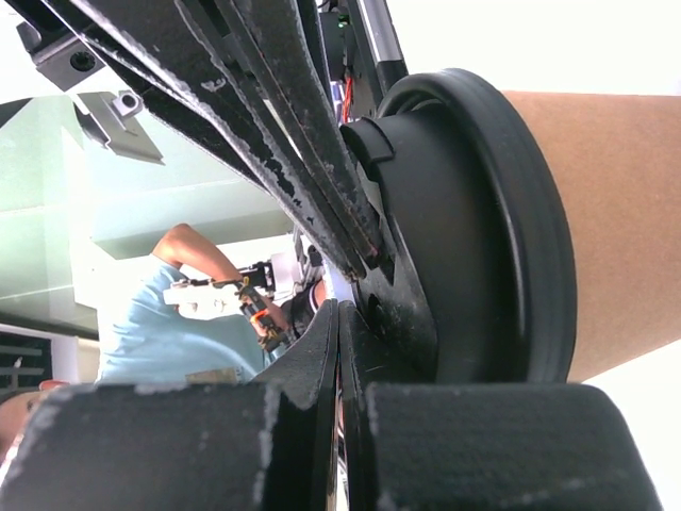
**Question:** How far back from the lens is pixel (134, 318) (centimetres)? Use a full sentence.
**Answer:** From the lens, pixel (134, 318) is about 103.5 cm away.

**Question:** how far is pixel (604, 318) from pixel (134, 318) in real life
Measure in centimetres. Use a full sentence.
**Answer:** From pixel (134, 318) to pixel (604, 318) it is 112.7 cm.

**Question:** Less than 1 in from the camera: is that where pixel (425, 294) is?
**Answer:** No.

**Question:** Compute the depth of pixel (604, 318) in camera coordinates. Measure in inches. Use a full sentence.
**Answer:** In camera coordinates, pixel (604, 318) has a depth of 3.1 in.

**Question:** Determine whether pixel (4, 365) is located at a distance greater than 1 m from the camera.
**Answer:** Yes.

